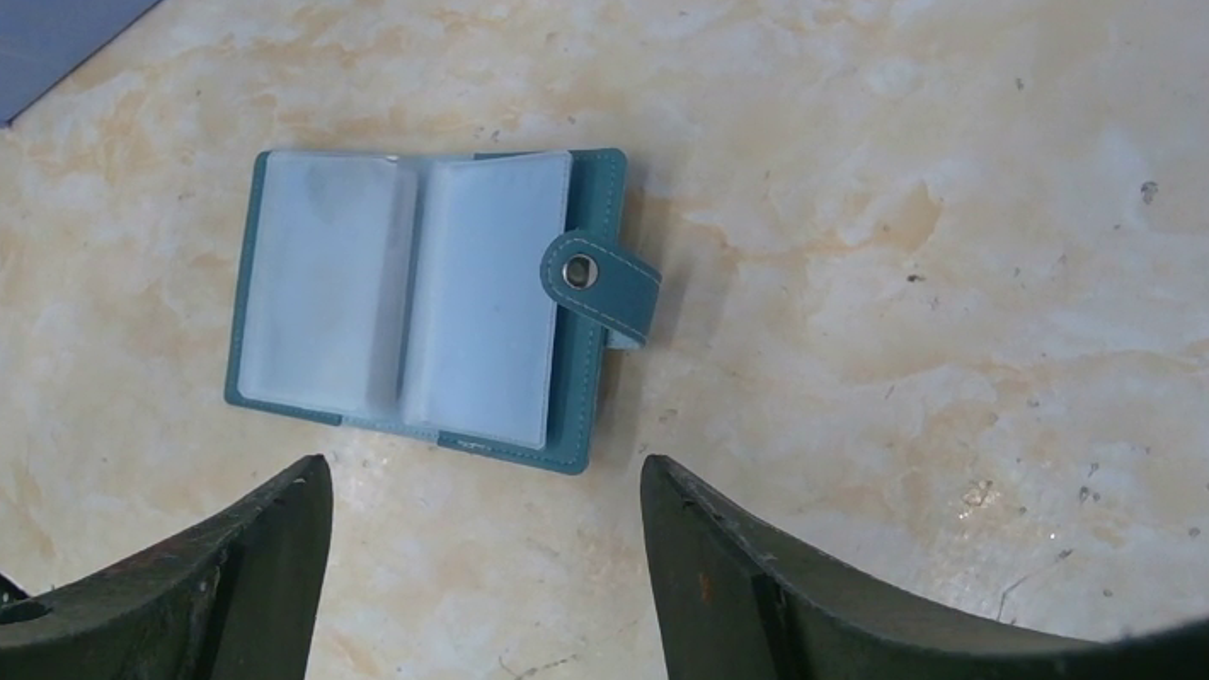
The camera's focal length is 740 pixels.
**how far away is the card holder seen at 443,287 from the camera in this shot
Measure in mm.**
256 mm or so.

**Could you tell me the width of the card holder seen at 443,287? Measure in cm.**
10.0 cm

